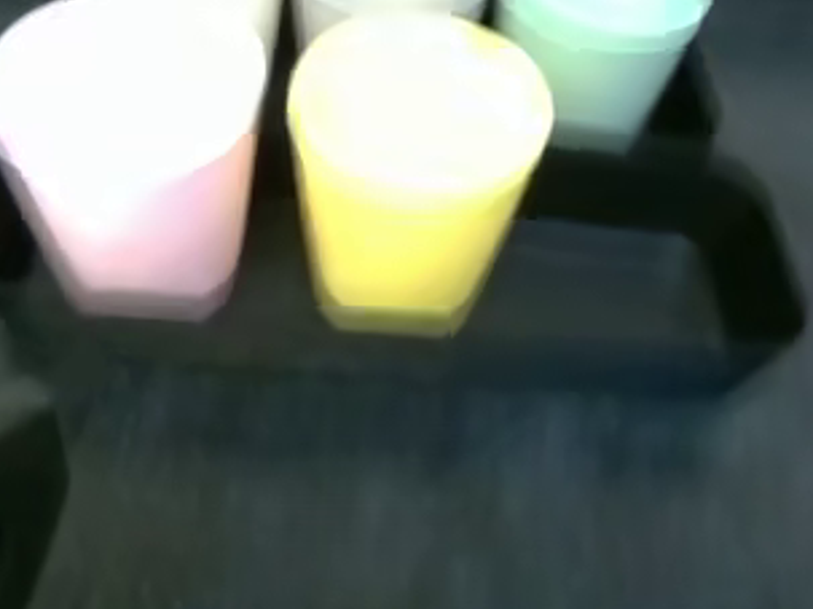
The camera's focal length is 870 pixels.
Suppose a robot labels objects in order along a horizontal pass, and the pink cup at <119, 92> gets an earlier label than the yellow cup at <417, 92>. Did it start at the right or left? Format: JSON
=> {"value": "left"}
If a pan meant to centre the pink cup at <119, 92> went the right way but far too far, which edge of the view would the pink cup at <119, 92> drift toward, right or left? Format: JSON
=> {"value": "right"}
